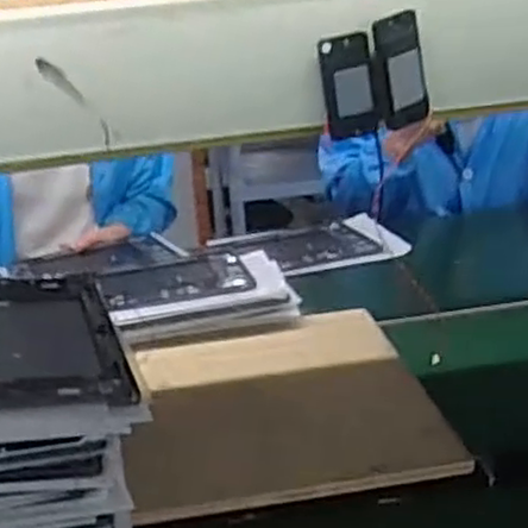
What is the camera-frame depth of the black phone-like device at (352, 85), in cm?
30.2
